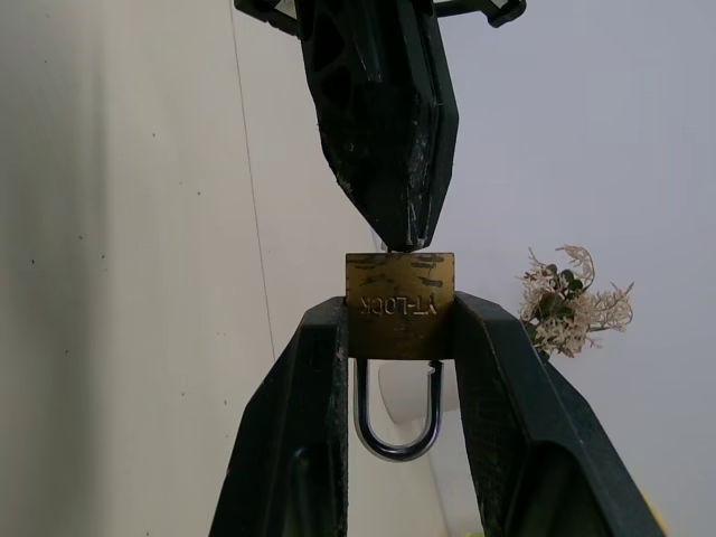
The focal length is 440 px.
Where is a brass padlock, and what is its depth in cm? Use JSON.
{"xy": [398, 293], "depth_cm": 9.8}
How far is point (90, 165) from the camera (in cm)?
20.5
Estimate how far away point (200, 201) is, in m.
0.282
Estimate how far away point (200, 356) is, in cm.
23.1
